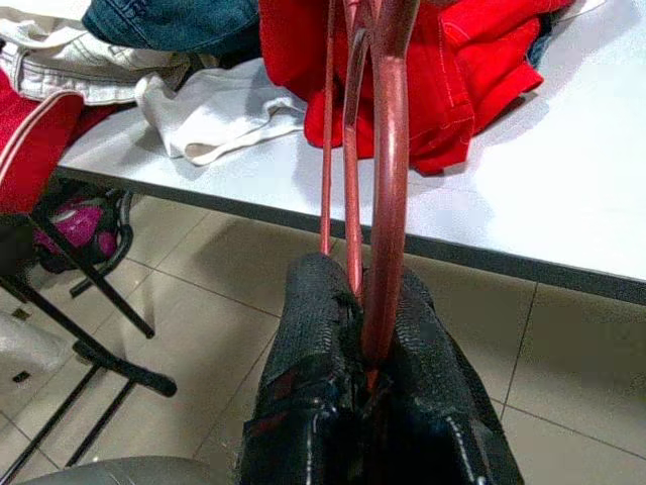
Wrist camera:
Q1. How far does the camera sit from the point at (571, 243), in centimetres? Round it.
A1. The depth is 19 cm.

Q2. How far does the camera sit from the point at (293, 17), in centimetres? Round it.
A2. Roughly 24 cm from the viewpoint.

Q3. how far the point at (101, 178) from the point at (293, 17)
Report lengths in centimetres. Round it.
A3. Approximately 23 cm.

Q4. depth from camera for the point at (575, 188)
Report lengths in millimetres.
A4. Around 210 mm.

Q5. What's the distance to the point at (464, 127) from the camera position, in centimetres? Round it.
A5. Estimated at 21 cm.

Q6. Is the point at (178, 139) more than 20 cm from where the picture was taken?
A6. Yes.

